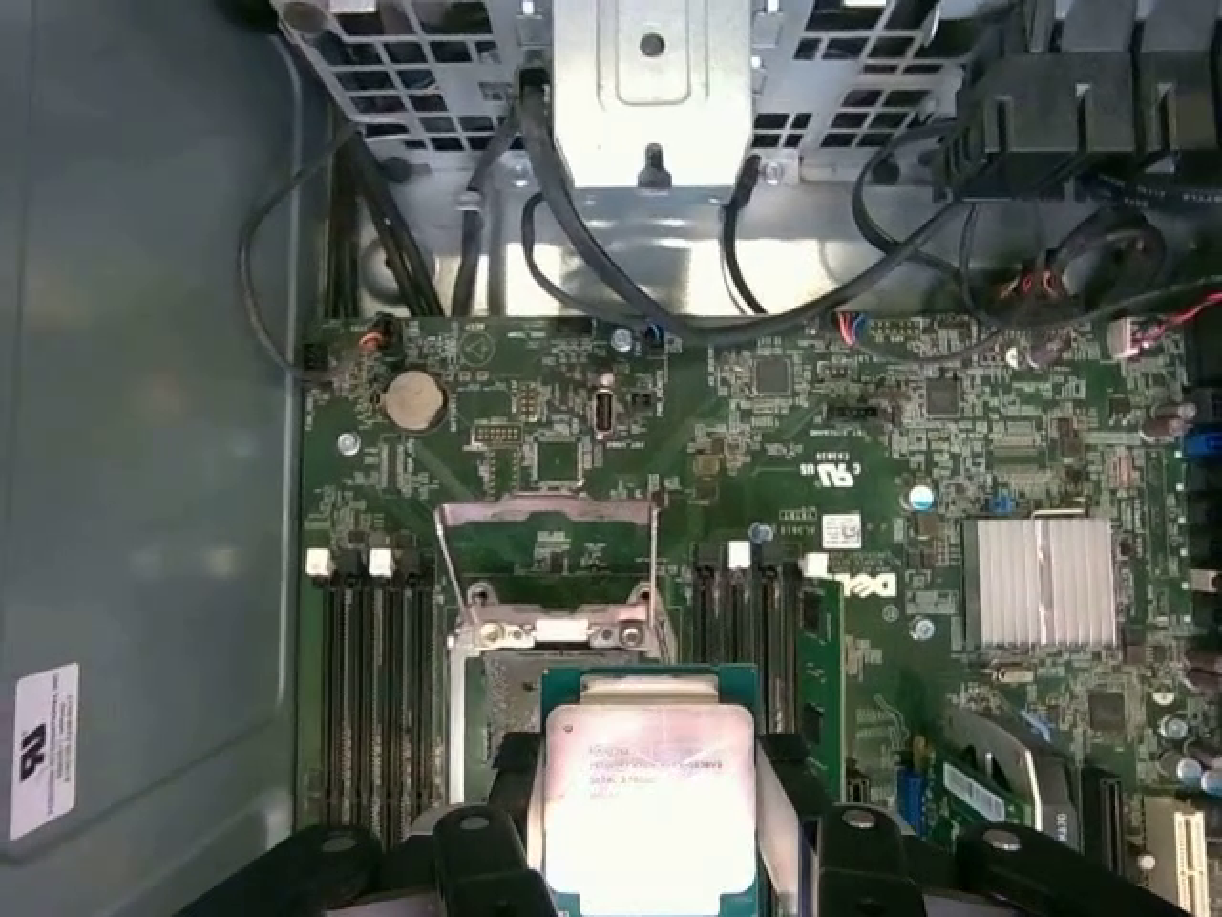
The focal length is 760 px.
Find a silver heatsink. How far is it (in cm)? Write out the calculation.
Position in the image: (1041, 583)
Edges: (967, 581), (1116, 581)
Apparent size = 1116 - 967 = 149 px
True size ~ 4.7 cm
Distance = focal length * true size / apparent size = 760 * 4.7 / 149 = 24.0 cm
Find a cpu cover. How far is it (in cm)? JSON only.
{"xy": [547, 511], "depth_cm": 25.8}
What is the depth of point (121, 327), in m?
0.170
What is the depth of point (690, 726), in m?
0.152
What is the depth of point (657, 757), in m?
0.151
